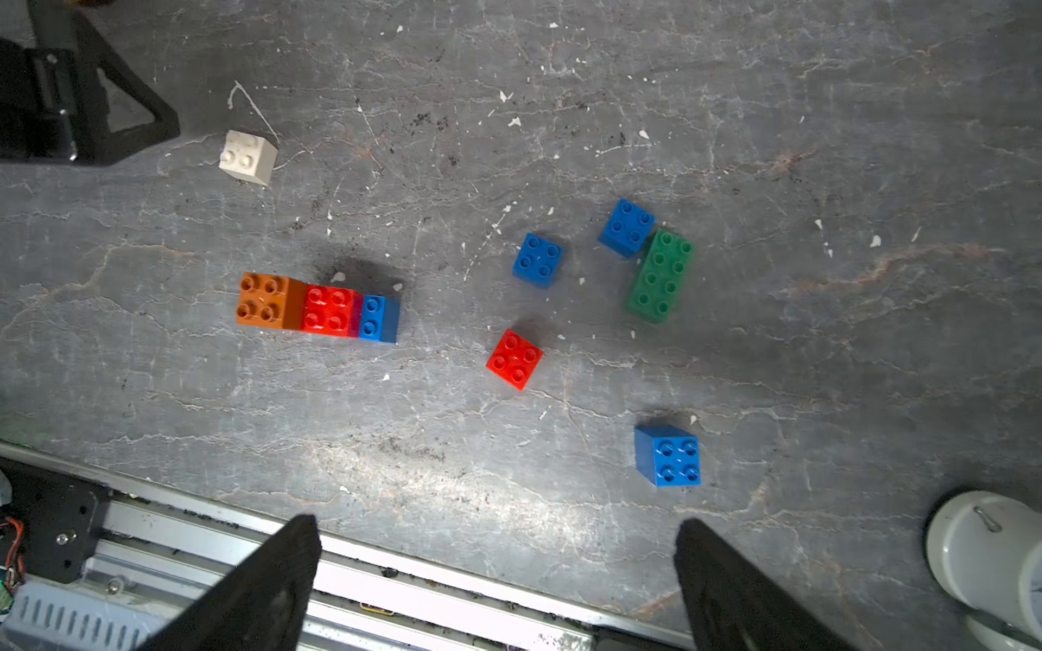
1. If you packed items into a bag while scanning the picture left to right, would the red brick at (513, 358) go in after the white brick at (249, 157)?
yes
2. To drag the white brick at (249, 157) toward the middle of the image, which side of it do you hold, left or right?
right
